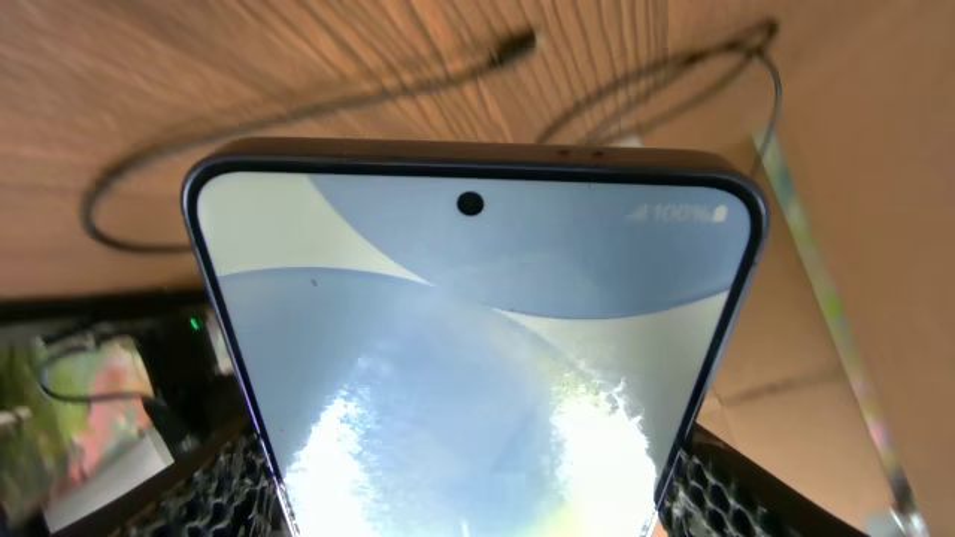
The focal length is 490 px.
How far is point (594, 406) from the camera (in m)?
0.080
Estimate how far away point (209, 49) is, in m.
0.170
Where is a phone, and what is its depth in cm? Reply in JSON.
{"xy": [475, 293], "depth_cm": 6.9}
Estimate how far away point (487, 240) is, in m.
0.064
